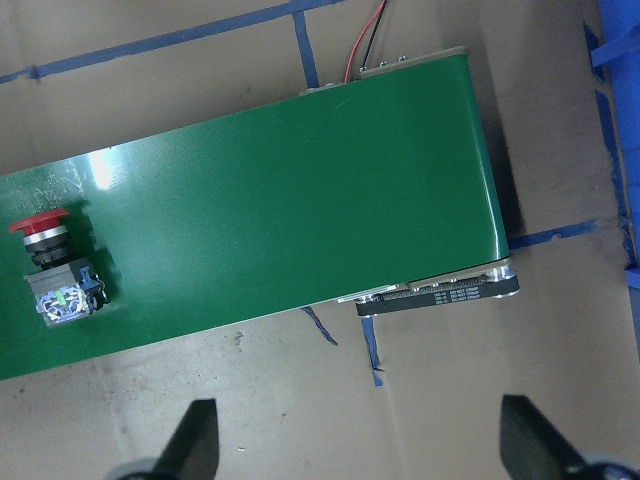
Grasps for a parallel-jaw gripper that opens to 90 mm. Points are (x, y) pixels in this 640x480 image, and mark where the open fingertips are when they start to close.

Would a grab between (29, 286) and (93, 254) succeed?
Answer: Yes

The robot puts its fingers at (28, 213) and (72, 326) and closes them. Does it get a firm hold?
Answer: Yes

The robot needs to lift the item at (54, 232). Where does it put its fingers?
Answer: [[22, 283], [97, 251]]

